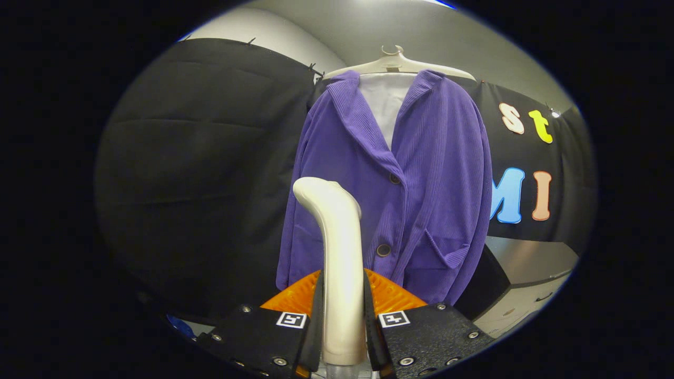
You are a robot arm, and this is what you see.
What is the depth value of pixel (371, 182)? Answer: 25.8 centimeters
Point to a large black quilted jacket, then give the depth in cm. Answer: not in frame
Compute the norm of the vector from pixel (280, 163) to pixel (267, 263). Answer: 62.7 centimeters
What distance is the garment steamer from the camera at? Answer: 11.6 centimeters
